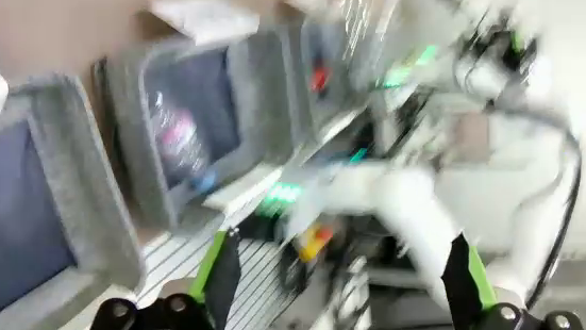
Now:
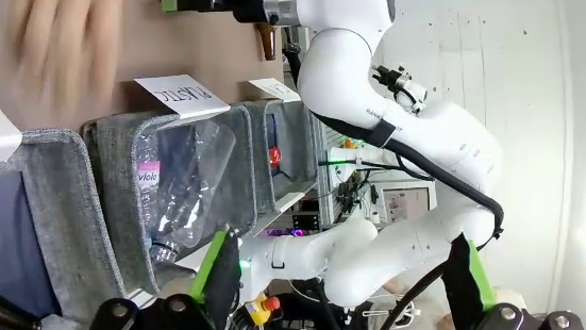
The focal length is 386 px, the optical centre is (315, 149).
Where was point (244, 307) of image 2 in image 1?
[290, 244]
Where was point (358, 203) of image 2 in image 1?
[416, 129]
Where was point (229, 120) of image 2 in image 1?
[261, 42]
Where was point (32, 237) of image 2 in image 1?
[43, 189]
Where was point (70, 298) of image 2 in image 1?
[86, 249]
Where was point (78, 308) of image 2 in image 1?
[95, 258]
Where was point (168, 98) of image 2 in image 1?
[185, 24]
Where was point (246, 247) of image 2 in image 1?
[292, 177]
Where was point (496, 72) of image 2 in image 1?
out of view
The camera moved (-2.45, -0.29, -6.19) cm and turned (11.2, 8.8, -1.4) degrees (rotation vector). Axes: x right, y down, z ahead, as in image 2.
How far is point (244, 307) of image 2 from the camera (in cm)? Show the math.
Match in image 1: (290, 244)
Lens distortion: too large to triangulate
Estimated depth: about 101.2 cm
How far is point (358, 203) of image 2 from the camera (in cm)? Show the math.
Match in image 1: (416, 129)
Lens distortion: small
Without the rotation = (416, 129) rotated by (-11.2, -8.8, 1.4) degrees = (355, 206)
Disparity in x = 355 - 358 = -3 px, too small to triangulate
Estimated depth: about 244.4 cm
